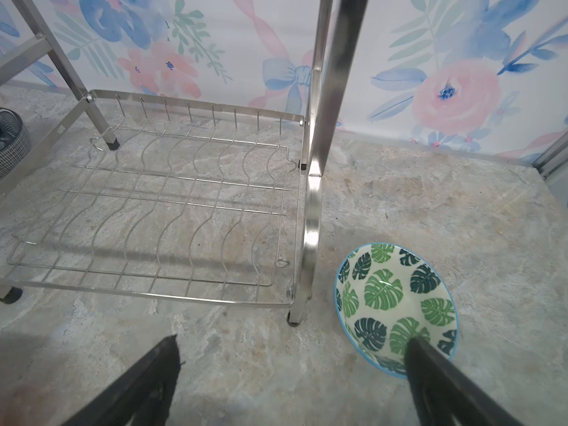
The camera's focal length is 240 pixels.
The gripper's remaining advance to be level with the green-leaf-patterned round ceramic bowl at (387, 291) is 15.3 centimetres.
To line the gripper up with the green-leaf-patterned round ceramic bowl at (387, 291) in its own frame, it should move 11.6 centimetres to the right and 12.1 centimetres down.
